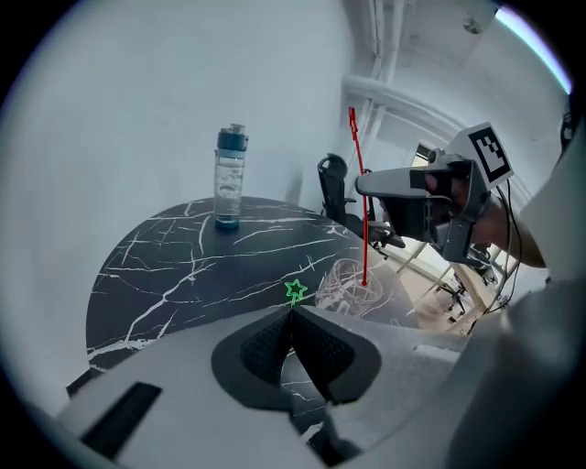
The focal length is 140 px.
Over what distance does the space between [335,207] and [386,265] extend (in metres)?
0.782

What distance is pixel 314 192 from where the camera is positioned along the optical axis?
1920 mm

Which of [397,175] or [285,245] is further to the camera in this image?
[285,245]

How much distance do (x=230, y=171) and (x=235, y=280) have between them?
0.241 metres

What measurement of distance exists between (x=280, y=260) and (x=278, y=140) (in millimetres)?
897

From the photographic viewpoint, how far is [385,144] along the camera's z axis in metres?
1.505

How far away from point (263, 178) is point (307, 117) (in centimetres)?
68.9

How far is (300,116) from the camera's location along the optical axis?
0.889 metres

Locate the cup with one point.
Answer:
[343,289]

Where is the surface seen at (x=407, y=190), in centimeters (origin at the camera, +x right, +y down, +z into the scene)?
(11.7, -4.7, 11.1)

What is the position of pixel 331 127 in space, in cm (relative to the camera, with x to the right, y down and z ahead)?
(51.6, -138.9, 145.7)

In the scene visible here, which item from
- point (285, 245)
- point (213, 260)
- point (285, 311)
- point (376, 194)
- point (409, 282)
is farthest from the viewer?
point (409, 282)

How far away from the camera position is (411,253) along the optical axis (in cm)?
203.2

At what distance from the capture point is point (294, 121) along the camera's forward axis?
0.864 meters

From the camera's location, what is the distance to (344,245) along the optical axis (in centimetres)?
46.5

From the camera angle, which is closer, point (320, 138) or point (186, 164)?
point (186, 164)

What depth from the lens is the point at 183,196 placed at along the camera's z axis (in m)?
0.479

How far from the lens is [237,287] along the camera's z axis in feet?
0.762
